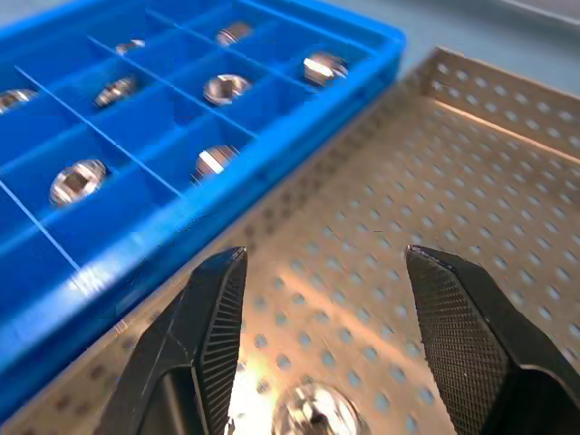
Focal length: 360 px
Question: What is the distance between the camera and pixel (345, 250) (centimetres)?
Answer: Roughly 21.4 cm.

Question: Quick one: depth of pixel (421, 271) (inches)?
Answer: Roughly 3.6 in.

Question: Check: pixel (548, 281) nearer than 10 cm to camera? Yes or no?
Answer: No.

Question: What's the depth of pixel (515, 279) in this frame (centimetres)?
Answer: Roughly 20.4 cm.

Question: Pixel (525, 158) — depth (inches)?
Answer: Roughly 10.2 in.

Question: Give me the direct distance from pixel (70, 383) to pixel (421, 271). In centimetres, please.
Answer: Roughly 14.0 cm.

